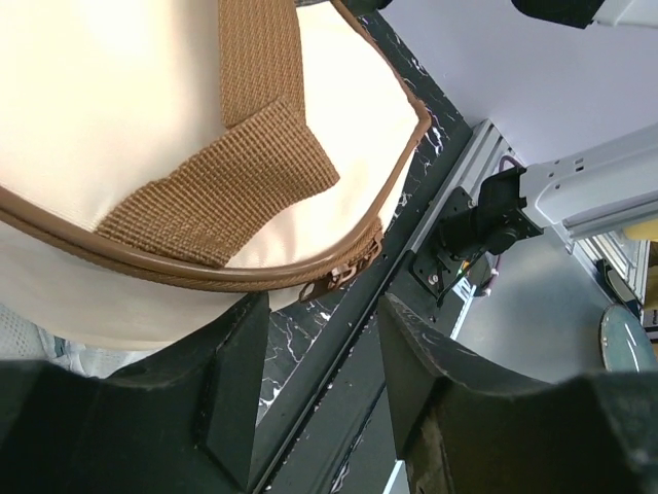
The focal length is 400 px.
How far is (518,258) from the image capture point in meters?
0.69

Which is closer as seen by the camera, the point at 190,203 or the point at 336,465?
the point at 190,203

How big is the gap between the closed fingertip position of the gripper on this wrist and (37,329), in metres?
0.27

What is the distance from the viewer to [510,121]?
2.479 feet

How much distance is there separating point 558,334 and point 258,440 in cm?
56.2

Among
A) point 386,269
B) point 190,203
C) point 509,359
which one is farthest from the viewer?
point 509,359

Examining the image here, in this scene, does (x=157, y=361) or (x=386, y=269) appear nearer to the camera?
(x=157, y=361)

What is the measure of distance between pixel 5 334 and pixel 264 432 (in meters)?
0.23

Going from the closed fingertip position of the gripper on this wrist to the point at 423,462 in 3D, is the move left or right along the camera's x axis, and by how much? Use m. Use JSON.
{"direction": "right", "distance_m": 0.021}

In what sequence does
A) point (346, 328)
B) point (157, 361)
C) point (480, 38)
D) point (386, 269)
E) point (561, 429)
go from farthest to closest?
1. point (480, 38)
2. point (386, 269)
3. point (346, 328)
4. point (157, 361)
5. point (561, 429)

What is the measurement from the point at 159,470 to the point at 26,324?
0.31m

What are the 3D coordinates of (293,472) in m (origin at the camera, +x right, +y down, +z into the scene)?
(-0.036, 0.216, 0.387)

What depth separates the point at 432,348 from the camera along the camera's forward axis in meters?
0.09

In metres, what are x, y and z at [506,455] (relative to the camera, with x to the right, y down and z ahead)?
(0.022, 0.026, 0.051)

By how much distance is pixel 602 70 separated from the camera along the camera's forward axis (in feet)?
2.05

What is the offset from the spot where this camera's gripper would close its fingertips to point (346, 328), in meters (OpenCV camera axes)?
(0.021, 0.072, 0.322)

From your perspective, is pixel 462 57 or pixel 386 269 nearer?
pixel 386 269

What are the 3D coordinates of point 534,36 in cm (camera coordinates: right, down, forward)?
(32.8, -34.5, 63.9)

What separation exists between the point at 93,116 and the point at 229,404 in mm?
79

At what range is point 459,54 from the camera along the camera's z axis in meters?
0.71

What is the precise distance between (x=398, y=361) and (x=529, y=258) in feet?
2.28

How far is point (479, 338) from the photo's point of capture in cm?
58.5

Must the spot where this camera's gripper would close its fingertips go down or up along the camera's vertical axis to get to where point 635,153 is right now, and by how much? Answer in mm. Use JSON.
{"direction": "up", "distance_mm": 111}

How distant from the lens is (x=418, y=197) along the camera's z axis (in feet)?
1.99

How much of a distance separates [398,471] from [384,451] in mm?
30

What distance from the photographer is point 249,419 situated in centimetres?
11.6

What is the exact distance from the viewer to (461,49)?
70.4 cm
